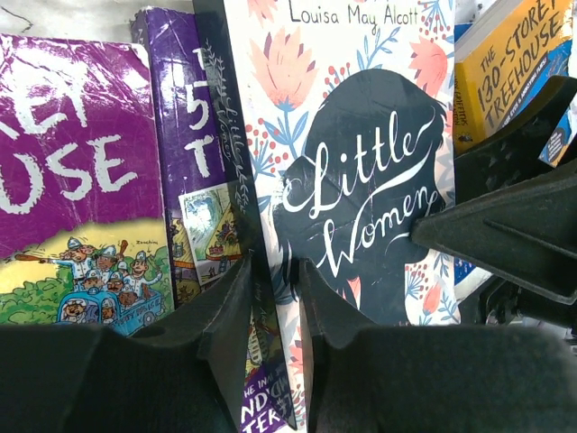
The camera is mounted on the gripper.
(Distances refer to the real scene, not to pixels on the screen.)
(1) Estimate the distance that separates point (125, 105) and point (293, 315). A rough figure will do.
Solution: 10 cm
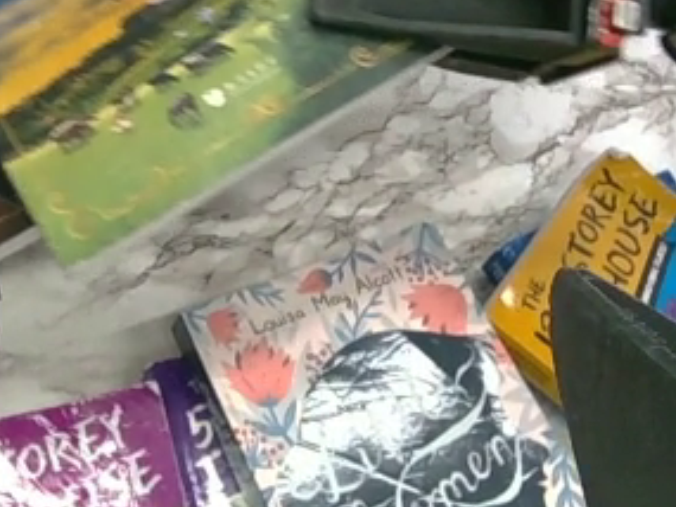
(2) Estimate the distance that separates point (314, 13) and point (316, 486). A rough figure will do.
Solution: 20 cm
